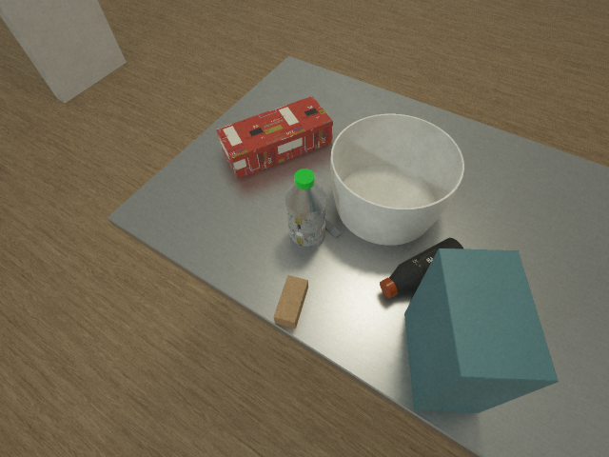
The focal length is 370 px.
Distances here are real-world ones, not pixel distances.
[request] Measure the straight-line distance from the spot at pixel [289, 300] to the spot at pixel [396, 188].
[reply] 31.5 cm
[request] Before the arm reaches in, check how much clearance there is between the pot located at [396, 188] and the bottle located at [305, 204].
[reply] 2.5 cm
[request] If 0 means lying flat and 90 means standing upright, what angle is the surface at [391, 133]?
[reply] 86°
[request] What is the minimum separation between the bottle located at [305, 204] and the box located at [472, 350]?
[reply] 18.5 cm
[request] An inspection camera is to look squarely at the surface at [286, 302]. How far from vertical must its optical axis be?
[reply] 0°
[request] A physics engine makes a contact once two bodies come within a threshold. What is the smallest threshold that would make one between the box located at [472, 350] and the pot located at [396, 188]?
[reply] 11.3 cm
